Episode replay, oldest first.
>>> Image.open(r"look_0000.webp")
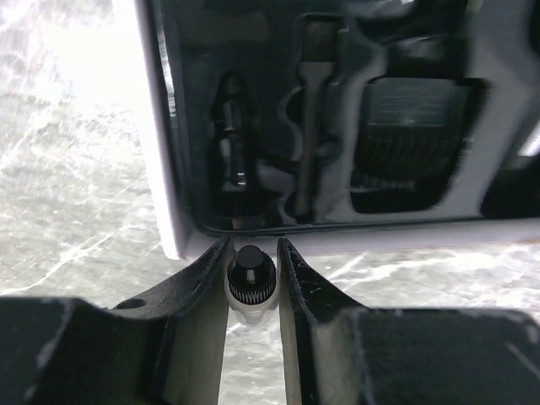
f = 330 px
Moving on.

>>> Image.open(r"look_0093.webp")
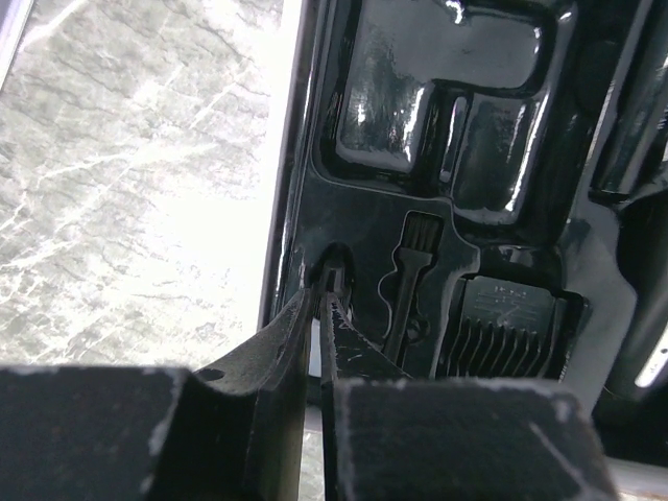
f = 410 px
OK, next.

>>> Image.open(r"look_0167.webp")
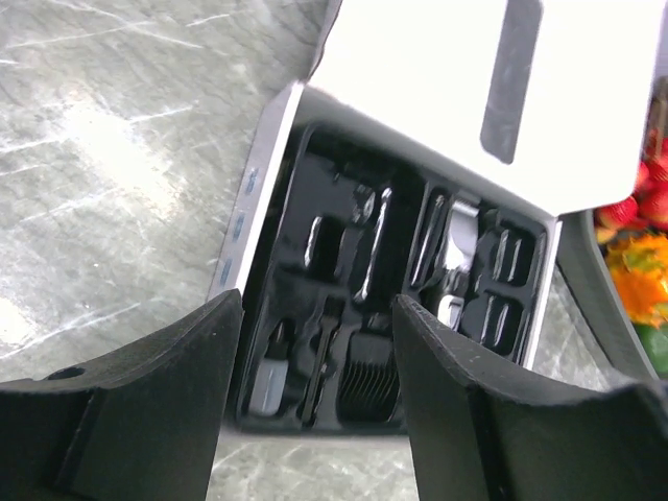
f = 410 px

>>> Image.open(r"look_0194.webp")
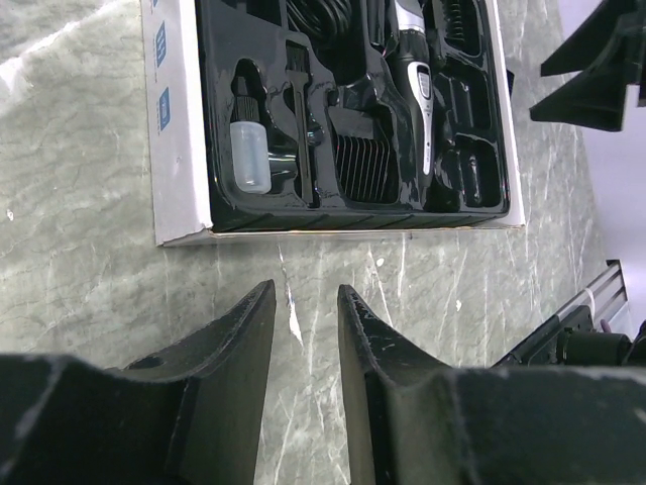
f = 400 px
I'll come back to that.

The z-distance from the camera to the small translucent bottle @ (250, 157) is 17.6 centimetres.
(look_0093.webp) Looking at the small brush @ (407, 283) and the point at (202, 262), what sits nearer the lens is the small brush @ (407, 283).
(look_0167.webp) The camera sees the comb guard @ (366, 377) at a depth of 27.7 centimetres.
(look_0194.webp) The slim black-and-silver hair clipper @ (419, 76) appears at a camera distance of 26.6 centimetres.
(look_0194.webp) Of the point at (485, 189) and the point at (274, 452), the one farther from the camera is the point at (485, 189).
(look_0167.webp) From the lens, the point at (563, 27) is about 34.6 centimetres away.
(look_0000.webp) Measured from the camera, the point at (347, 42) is 12.4 centimetres away.
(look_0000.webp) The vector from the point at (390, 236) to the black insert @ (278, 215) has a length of 5.8 centimetres.
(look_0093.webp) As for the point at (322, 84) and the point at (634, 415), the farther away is the point at (634, 415).
